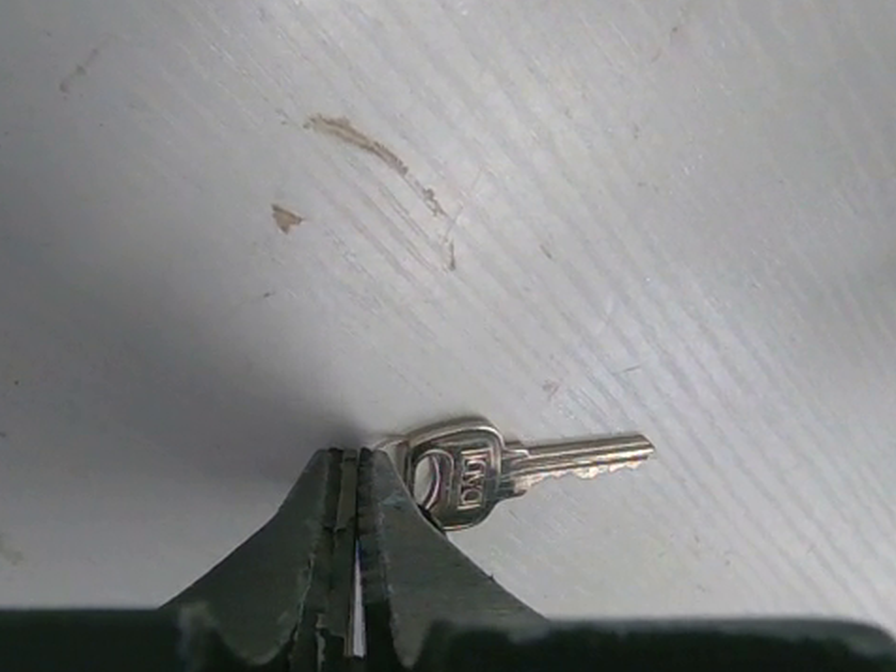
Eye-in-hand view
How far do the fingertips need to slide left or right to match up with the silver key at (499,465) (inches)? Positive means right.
+1.1
